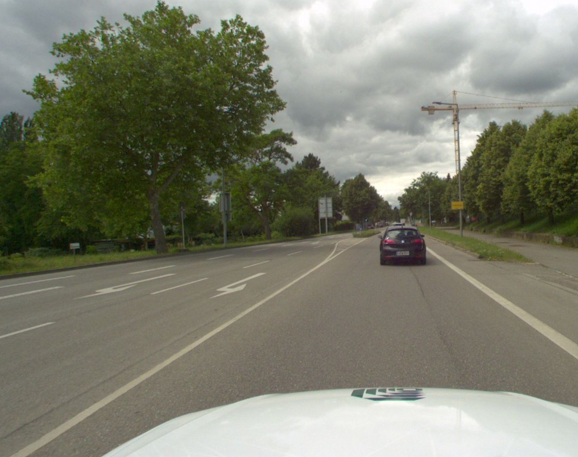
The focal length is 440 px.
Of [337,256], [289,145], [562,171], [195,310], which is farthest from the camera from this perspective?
[289,145]

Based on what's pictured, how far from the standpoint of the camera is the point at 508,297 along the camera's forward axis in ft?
26.2

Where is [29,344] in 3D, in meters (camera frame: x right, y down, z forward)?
(-3.33, 1.53, 6.73)

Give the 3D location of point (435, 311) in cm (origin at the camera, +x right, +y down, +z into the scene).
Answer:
(257, 143, 723)

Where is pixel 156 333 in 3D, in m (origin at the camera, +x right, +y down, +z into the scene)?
(-1.81, 1.50, 6.89)

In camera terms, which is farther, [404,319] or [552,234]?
[552,234]

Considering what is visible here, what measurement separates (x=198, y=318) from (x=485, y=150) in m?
49.0

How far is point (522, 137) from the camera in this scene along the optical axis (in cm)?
3903

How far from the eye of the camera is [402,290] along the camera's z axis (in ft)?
31.7

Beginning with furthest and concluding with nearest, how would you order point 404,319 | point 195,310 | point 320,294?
point 320,294 → point 195,310 → point 404,319

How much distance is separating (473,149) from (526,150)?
91.9 ft

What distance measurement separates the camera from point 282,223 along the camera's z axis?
177ft

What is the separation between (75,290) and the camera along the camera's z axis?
40.8ft

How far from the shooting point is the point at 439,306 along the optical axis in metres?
7.70

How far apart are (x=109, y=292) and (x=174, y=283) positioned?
1.66 meters

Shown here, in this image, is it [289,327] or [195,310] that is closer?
[289,327]

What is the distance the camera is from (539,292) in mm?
8455

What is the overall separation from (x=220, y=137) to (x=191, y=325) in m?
22.5

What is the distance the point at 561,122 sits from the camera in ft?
79.7

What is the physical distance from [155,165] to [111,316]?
20.7m

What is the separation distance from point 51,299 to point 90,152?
44.0ft

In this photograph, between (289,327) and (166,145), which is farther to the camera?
(166,145)

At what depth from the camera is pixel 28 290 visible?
12876 mm
